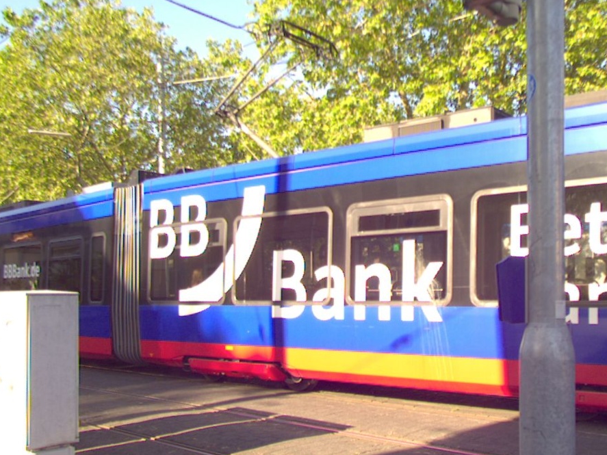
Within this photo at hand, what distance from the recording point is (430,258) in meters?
7.96

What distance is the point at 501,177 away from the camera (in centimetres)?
736

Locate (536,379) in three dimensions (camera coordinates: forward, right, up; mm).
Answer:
(6931, 2469, -1552)

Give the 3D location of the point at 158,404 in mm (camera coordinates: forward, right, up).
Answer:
(11146, -2335, -2810)

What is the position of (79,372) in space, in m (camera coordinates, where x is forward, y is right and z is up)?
(4.93, -1.58, -1.01)

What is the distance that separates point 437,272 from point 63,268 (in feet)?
28.3

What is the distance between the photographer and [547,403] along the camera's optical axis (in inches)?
316

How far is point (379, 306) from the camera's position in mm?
8261

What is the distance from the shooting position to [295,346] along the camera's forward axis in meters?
9.16

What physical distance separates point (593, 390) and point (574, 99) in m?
5.50

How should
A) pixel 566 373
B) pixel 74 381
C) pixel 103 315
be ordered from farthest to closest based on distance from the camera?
pixel 103 315
pixel 566 373
pixel 74 381

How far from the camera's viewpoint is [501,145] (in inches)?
292

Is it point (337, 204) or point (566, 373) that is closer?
point (566, 373)

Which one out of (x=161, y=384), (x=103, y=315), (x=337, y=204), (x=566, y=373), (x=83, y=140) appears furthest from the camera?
(x=83, y=140)

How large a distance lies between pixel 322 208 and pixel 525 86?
725 cm

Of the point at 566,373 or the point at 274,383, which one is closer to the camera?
the point at 566,373

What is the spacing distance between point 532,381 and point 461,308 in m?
1.11

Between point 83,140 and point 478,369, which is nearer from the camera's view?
point 478,369

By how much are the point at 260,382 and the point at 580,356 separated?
5.09 meters

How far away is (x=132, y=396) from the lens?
9.81 meters

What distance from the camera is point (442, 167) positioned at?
7.91 m

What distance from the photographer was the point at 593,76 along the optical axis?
72.3 inches

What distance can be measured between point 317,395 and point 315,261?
6.09 ft
